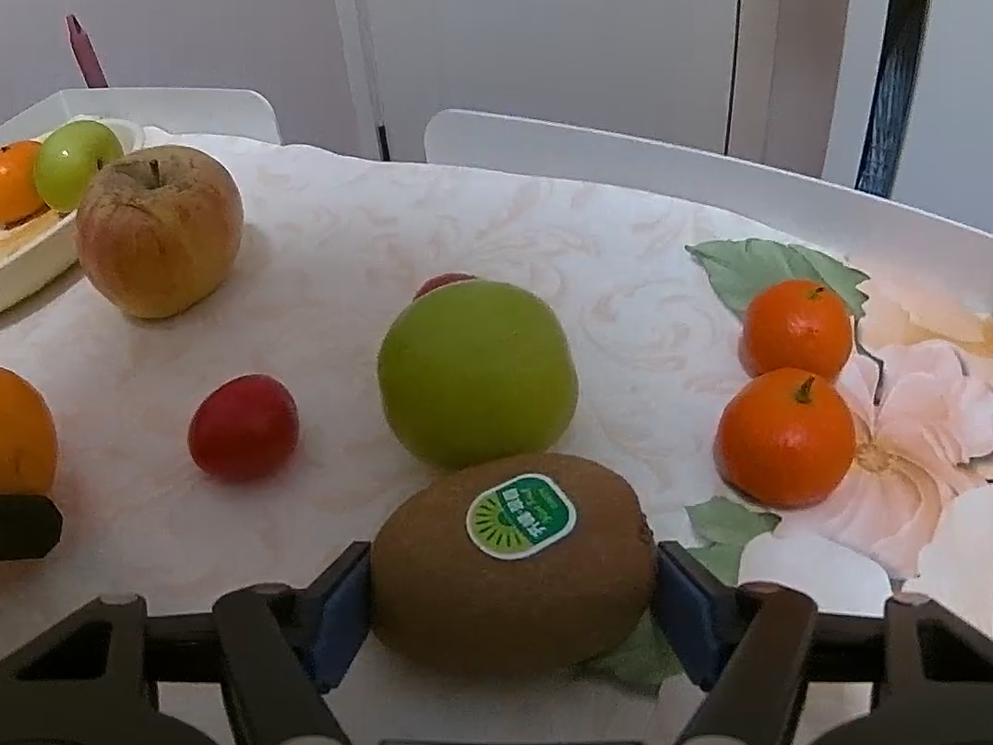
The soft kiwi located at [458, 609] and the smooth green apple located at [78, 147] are 335 millimetres apart.
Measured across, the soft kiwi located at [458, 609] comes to 53 millimetres.
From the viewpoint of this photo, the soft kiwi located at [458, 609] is 117 millimetres away.
